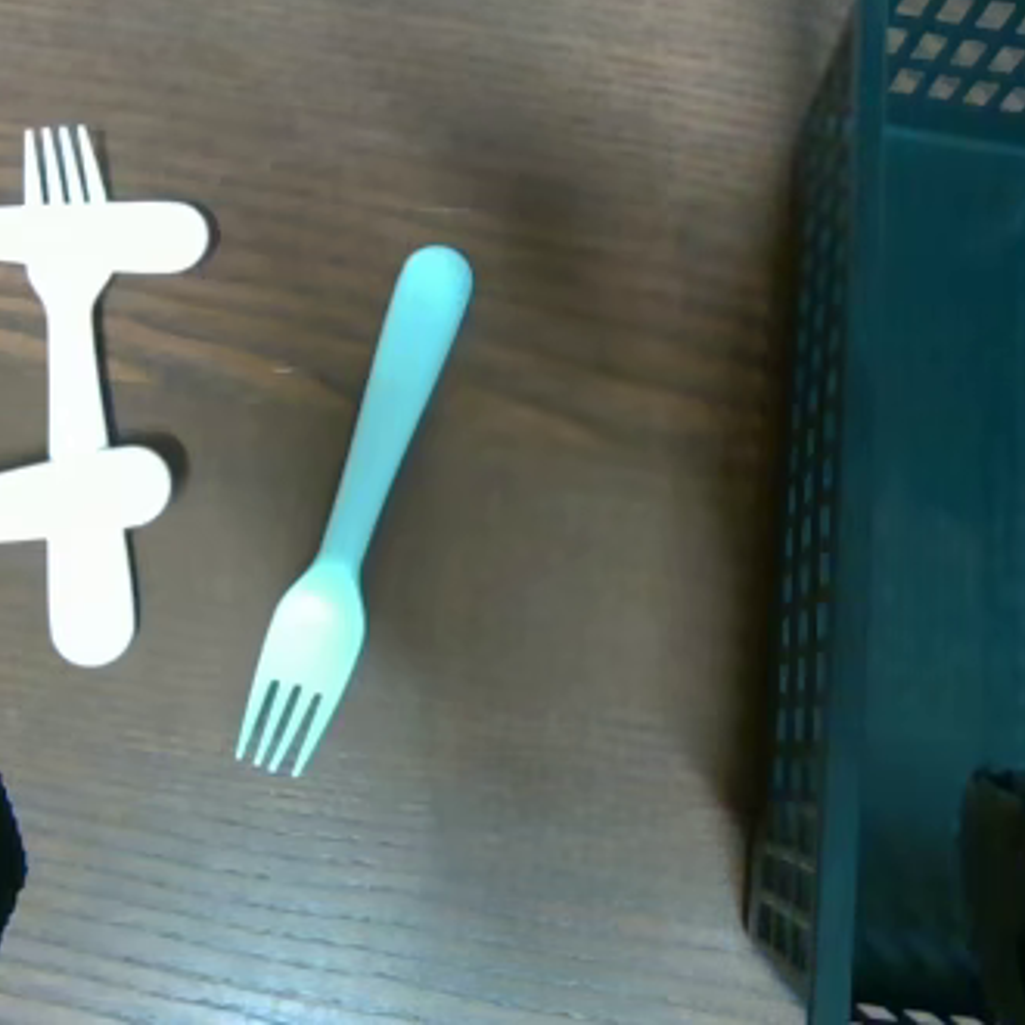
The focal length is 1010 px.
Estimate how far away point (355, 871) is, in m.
0.27
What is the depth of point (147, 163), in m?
0.32
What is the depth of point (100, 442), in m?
0.29
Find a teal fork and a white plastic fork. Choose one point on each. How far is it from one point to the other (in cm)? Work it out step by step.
Teal fork: pixel (315, 641), depth ≈ 27.9 cm
White plastic fork: pixel (91, 579), depth ≈ 27.9 cm
Gap in the image plane ≈ 6.4 cm
Depth gap = 27.9 − 27.9 = 0.0 cm
Distance = √(gap in the image plane² + depth gap²) = √(6.4² + 0.0²) = 6.4 cm
